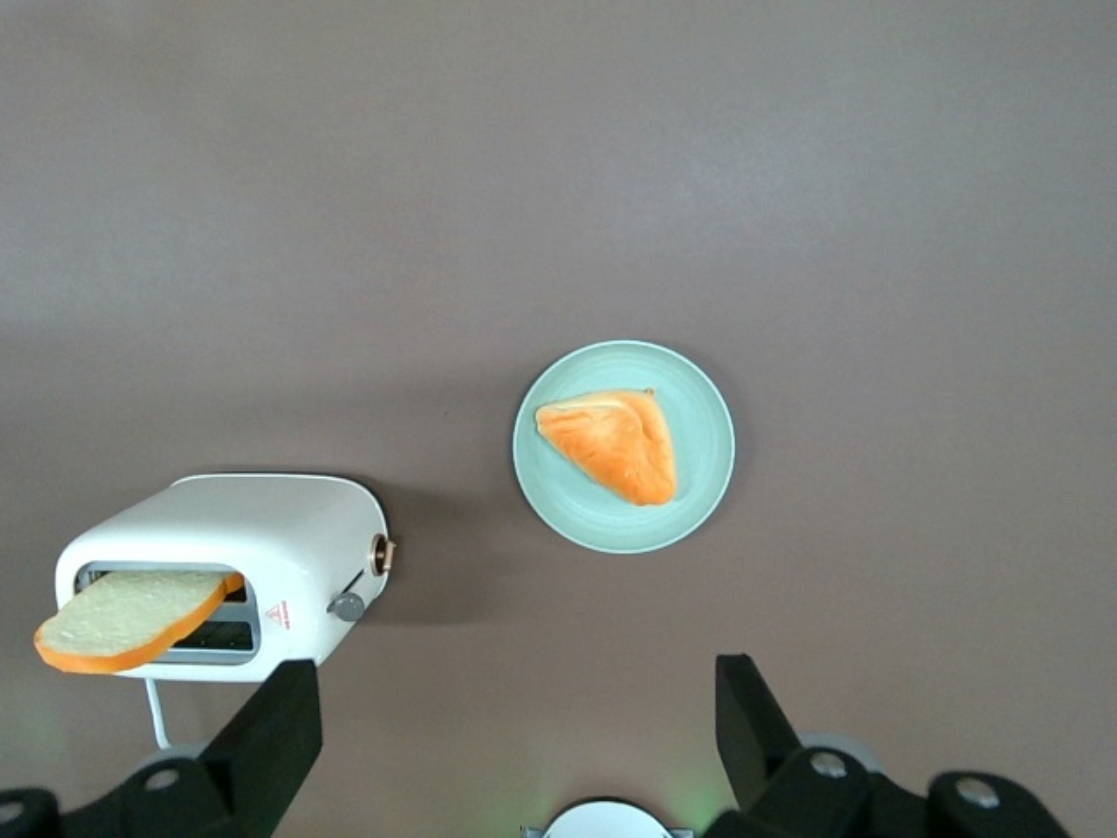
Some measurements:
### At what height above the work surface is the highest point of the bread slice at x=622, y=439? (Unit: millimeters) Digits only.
46

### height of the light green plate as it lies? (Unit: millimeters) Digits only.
16

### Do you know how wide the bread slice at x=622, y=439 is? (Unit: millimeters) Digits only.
98

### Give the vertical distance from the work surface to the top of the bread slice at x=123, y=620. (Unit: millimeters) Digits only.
236

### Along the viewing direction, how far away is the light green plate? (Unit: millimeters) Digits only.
635

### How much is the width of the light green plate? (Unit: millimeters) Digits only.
200

